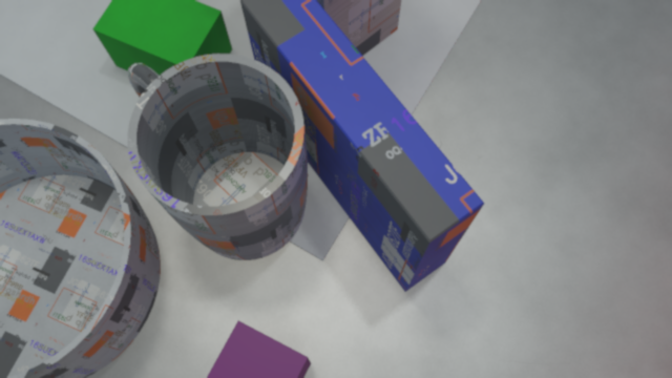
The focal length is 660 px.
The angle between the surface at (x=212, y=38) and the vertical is 1 deg.
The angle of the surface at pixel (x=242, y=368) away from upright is 90 deg.
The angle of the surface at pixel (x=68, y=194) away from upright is 90 deg.
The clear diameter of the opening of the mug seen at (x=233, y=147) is 7 cm.
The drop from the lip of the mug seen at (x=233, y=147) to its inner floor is 10 cm.
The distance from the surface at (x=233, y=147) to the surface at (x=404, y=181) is 15 cm.
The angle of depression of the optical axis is 71 deg.
